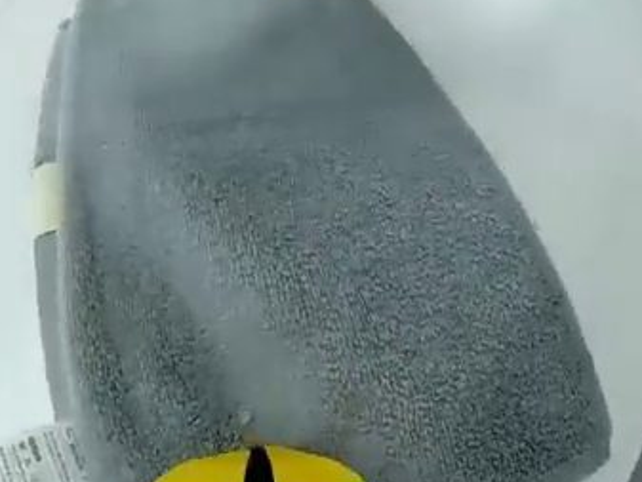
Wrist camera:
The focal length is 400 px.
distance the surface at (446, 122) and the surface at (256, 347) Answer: 12.3 cm
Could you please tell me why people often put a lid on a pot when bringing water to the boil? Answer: A lid keeps the heat in, so the water boils sooner.
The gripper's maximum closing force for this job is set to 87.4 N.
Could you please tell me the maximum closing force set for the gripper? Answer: The maximum closing force is set to 87.4 N.
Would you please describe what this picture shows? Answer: A folded grey towel-like cloth with a small cream tag and a printed white label lies on a white surface, with a yellow object with a black mark at the bottom edge of the view.
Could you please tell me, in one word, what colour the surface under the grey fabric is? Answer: White
